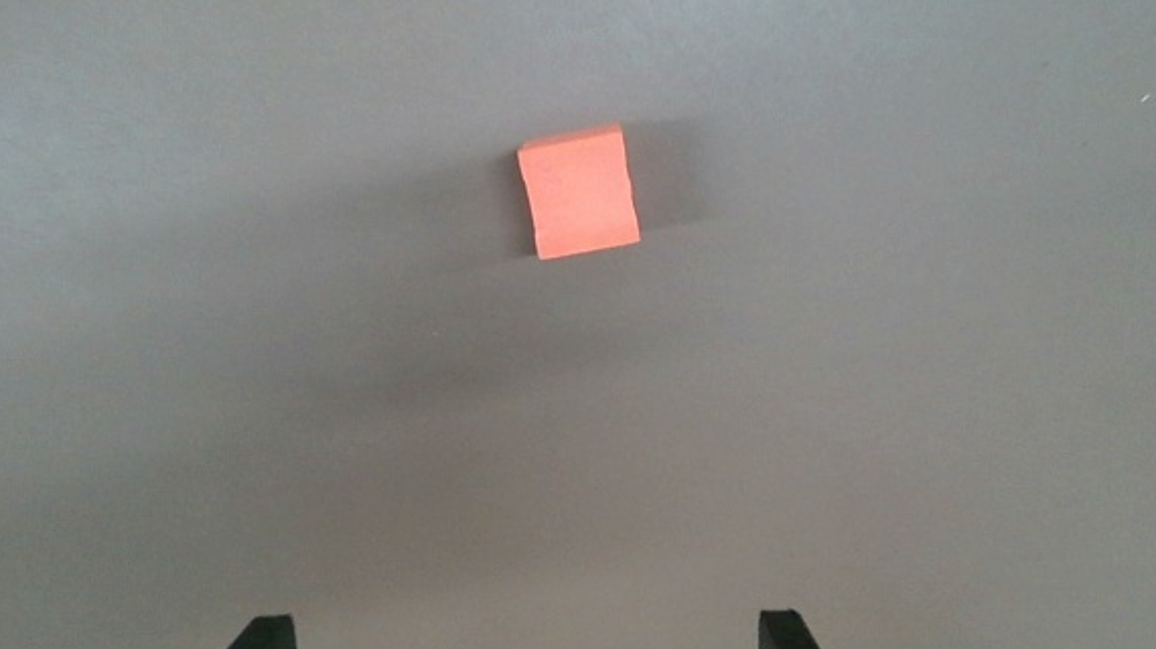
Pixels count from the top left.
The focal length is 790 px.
From the camera, how far is the orange block?
(A) 44.5 centimetres (B) 21.6 centimetres
(A) 44.5 centimetres
Hey, how wide's the orange block?
(A) 8.7 centimetres (B) 3.9 centimetres (C) 5.8 centimetres
(C) 5.8 centimetres
